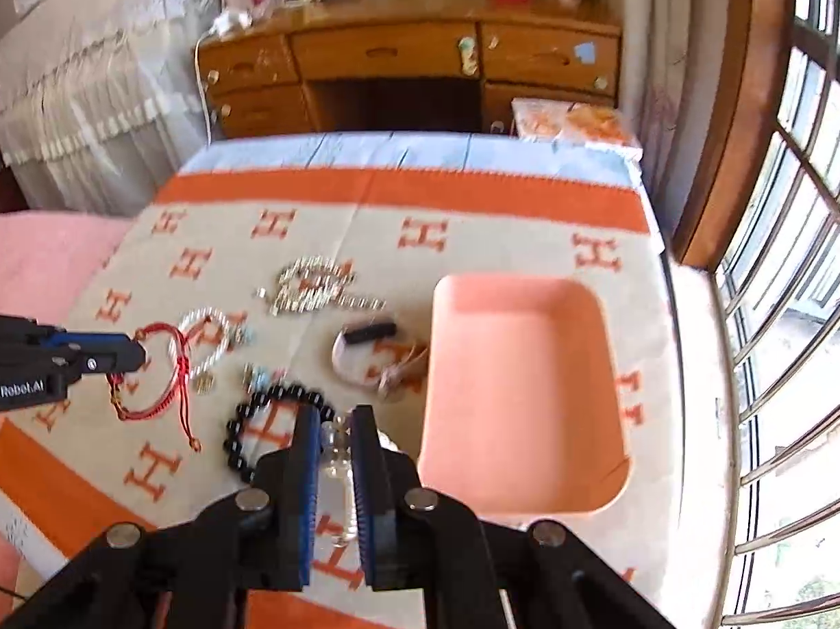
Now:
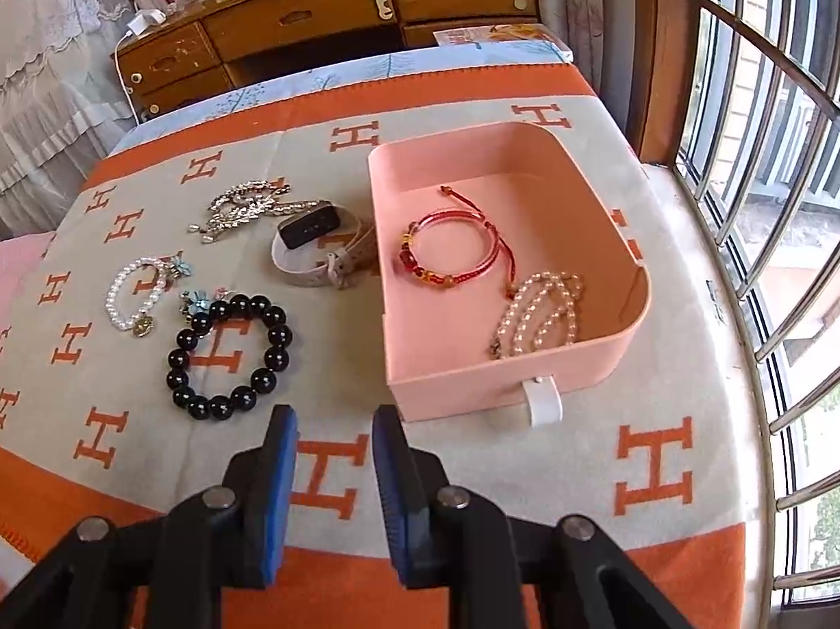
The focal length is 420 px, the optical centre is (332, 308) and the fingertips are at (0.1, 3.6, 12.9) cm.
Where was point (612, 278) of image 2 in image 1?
[604, 449]
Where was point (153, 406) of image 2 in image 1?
[206, 460]
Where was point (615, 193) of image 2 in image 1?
[639, 354]
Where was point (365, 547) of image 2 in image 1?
[365, 613]
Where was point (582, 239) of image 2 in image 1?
[595, 402]
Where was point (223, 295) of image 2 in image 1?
[282, 379]
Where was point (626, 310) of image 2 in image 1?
[609, 479]
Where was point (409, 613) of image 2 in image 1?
out of view
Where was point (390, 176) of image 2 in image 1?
[450, 300]
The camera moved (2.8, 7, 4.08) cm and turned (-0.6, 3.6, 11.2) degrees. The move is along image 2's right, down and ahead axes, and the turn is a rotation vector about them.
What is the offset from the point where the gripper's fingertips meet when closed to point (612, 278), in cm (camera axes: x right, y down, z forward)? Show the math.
In image 1: (604, 449)
Lens distortion: too large to triangulate
Depth by eye ≈ 18.8 cm
Right of the camera ≈ 15.0 cm
Down from the camera ≈ -1.6 cm
Offset = (right, down, depth) - fingertips = (15.0, -1.6, 18.8) - (0.1, 3.6, 12.9) = (14.9, -5.2, 5.9) cm
Would the fingertips close on that exact spot? no
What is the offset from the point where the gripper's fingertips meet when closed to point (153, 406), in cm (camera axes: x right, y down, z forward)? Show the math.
In image 1: (206, 460)
Lens distortion: too large to triangulate
Depth by eye ≈ 26.4 cm
Right of the camera ≈ -12.3 cm
Down from the camera ≈ 6.7 cm
Offset = (right, down, depth) - fingertips = (-12.3, 6.7, 26.4) - (0.1, 3.6, 12.9) = (-12.4, 3.1, 13.5) cm
Would the fingertips close on that exact spot? no
